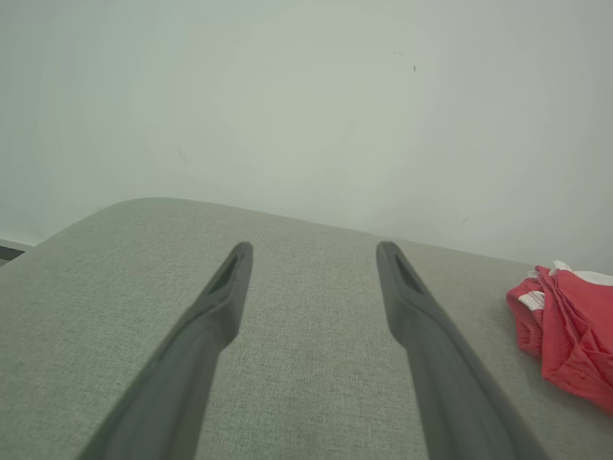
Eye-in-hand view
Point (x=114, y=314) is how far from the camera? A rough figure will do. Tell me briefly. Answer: About 10 inches from the camera.
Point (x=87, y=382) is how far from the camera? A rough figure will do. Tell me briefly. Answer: About 8 inches from the camera.
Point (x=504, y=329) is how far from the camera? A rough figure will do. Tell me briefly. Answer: About 12 inches from the camera.
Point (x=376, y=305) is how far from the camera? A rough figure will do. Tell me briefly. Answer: About 12 inches from the camera.
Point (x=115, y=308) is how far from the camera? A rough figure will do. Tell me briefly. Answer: About 10 inches from the camera.
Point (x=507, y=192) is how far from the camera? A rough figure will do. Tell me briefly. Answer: About 23 inches from the camera.
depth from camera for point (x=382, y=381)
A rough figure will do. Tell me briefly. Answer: Close to 9 inches.
